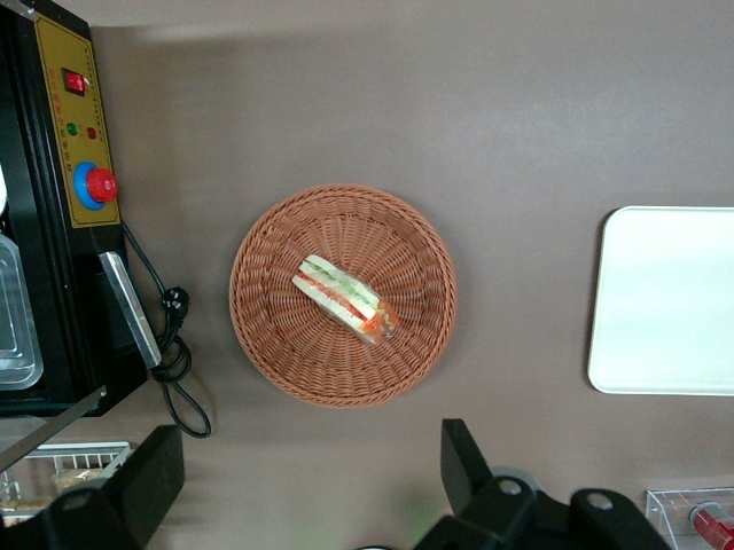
**Question:** Let me know the depth of the point at (522, 157). (Unit: cm)
**Answer:** 58.5 cm

**Question:** depth from camera for the point at (360, 45)
(Unit: cm)
**Answer:** 56.6 cm

**Question:** Determine whether the point at (395, 169) is located at a distance greater than 30 cm from the camera. Reply YES or NO.
**Answer:** YES

**Question:** Measure the straight-line distance from the point at (395, 169) to the point at (210, 421). (Unit: cm)
**Answer:** 45.9 cm

**Question:** how far away is the point at (147, 209) from the camera in this shot
(Unit: cm)
**Answer:** 61.1 cm

**Question:** In three-dimensional space, how far apart are the point at (360, 45) and the point at (522, 157)? (Unit: cm)
**Answer:** 25.5 cm

